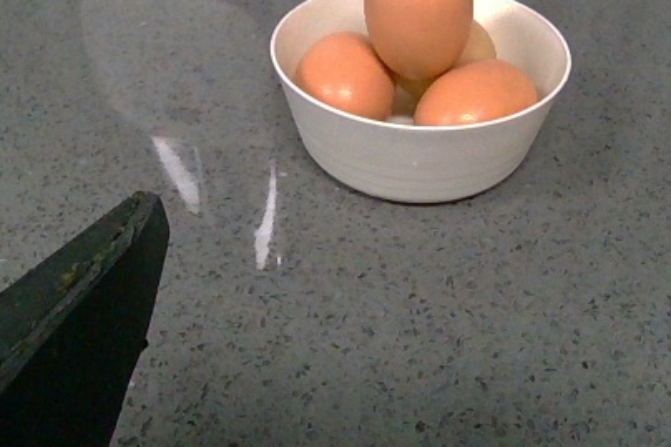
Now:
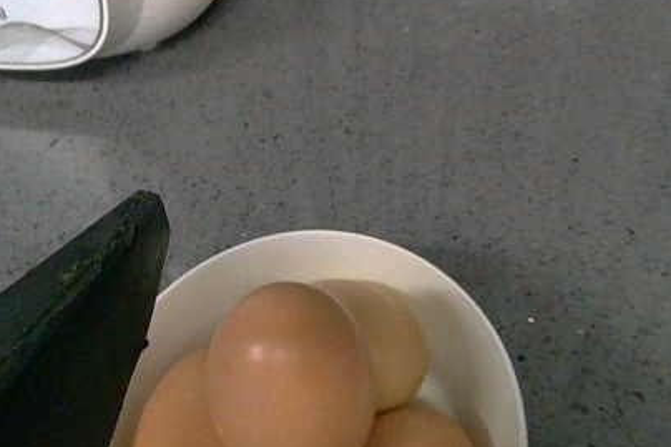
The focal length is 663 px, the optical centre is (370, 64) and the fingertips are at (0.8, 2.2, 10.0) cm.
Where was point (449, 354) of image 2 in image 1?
[515, 52]
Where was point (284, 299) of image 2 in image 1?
out of view
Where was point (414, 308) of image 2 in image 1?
[489, 30]
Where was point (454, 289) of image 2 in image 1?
[522, 9]
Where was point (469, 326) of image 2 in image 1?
[533, 31]
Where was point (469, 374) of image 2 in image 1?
[529, 55]
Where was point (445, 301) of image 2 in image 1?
[514, 19]
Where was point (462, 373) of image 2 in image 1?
[525, 57]
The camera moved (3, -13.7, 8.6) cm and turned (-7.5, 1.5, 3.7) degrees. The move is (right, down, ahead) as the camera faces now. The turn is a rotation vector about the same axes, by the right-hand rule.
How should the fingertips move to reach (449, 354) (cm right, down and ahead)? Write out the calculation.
Match in image 1: (515, 52)
Lens distortion: small
With the camera's turn undone = (515, 52) rotated by (7.5, -1.5, -3.7) degrees = (495, -44)
Shift in y = -44 - 354 = -398 px
Pixels from centre = -44 - 64 = -108 px
Depth = (focal length * move down - pixels from centre * move ahead) / shift = (663 * (-13.7) - (-108) * 8.6) / (-398) = (-9083.1 - (-928.8)) / (-398) = -8154.3 / (-398) = 20.5 cm
Right of the camera = (x - centre x) * depth / focal length = (449 - 370) * 20.5 / 663 = 2.4 cm
Down from the camera = (y - centre y) * depth / focal length = (354 - 64) * 20.5 / 663 = 9.0 cm
From the fingertips = (right, down, depth) - fingertips = (2.4, 9.0, 20.5) - (0.8, 2.2, 10.0) = (1.6, 6.8, 10.5) cm
Would closing now pinch that exact spot? no
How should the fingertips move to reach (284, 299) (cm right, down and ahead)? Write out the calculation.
Match in image 1: out of view, so can't triangulate
Depth: about 15.9 cm
Right of the camera = (x - centre x) * depth / focal length = (284 - 370) * 15.9 / 663 = -2.1 cm
Down from the camera = (y - centre y) * depth / focal length = (299 - 64) * 15.9 / 663 = 5.6 cm
From the fingertips = (right, down, depth) - fingertips = (-2.1, 5.6, 15.9) - (0.8, 2.2, 10.0) = (-2.9, 3.4, 5.9) cm
Would closing now pinch that exact spot? no
